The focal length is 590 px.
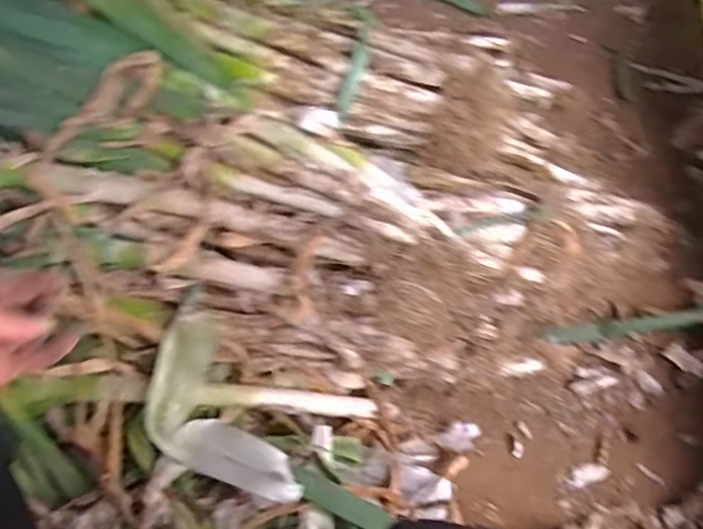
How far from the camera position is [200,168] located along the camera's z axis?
67.6 cm

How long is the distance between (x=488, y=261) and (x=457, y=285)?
0.047 meters

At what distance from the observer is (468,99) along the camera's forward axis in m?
0.735

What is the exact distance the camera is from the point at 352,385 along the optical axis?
75.2cm

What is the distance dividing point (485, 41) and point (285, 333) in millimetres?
684

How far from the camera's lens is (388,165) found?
71.5cm

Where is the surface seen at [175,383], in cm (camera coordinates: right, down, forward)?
(-20.9, 14.0, 70.5)

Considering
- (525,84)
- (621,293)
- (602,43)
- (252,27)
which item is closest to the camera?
(252,27)

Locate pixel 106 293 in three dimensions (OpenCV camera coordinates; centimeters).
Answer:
(-28.0, 3.4, 67.9)

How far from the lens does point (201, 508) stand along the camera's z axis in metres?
0.682

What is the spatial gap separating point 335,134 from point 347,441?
38.7cm

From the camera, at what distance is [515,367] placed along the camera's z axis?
75.9 cm

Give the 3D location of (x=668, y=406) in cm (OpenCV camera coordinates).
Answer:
(40.5, 18.1, 76.2)

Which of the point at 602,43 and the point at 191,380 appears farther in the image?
the point at 602,43

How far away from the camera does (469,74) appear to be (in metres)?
0.729

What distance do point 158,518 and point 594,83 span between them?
0.946 meters

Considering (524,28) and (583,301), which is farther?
(524,28)

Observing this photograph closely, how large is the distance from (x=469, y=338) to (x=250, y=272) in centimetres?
27.7

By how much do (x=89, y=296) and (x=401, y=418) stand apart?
1.318 ft

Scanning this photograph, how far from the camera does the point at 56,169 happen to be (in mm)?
668

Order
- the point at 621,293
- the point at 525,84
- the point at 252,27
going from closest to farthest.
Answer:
the point at 252,27 < the point at 621,293 < the point at 525,84

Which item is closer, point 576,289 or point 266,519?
point 266,519

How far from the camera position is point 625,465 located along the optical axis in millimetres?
750
